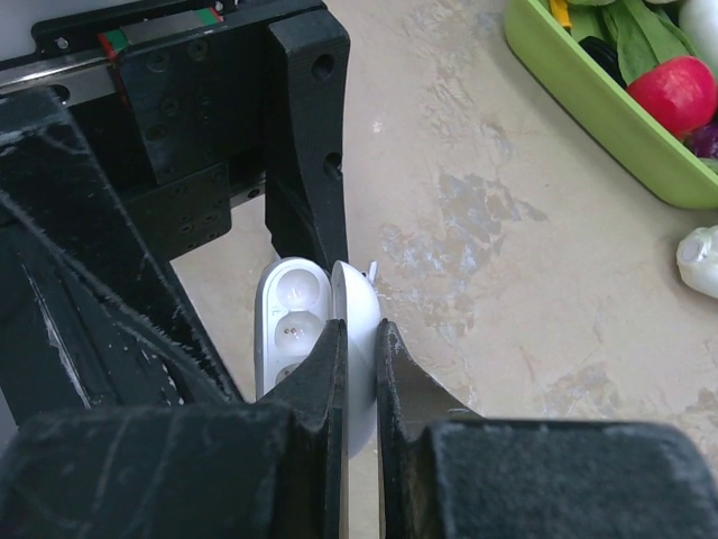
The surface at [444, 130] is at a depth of 17.8 inches.
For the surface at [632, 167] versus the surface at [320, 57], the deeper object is the surface at [632, 167].
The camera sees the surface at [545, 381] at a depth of 15.8 inches.
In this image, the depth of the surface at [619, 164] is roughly 18.6 inches.
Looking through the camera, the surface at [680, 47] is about 17.6 inches away.
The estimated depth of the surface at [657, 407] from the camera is 16.2 inches.
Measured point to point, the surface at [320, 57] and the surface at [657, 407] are 17.5 inches apart.
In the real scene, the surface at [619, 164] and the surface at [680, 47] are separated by 5.0 inches, point to point.
